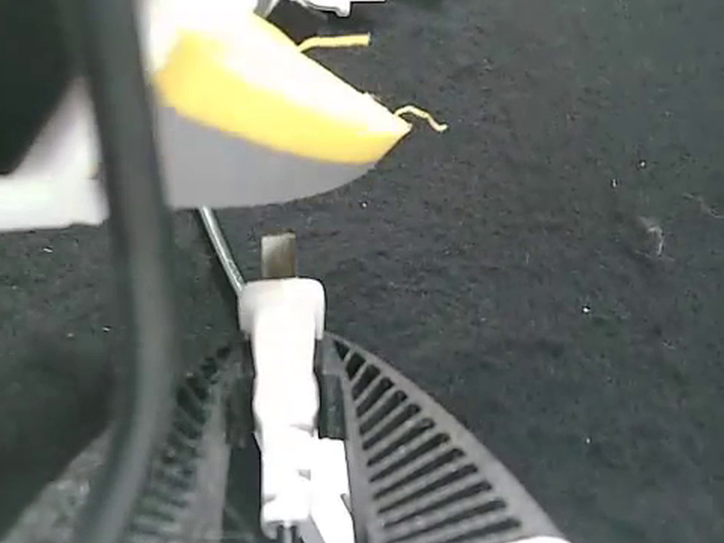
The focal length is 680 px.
Find the distance between point (204, 311) and the camera. [inches] No need to be exact.
Answer: 8
distance from point (652, 88) to point (204, 311)? [inches] No need to be exact.
Answer: 9
the depth at point (368, 145)? [inches] No need to be exact.
Answer: 5
Ranking point (195, 328) and point (346, 32) by distance from the camera, which comes out farther?
Answer: point (346, 32)
Need depth of point (306, 29) from the camera. [inches] No need to be exact.
Answer: 6
camera to point (652, 88) distance pls
[inches] No need to be exact.
Answer: 12
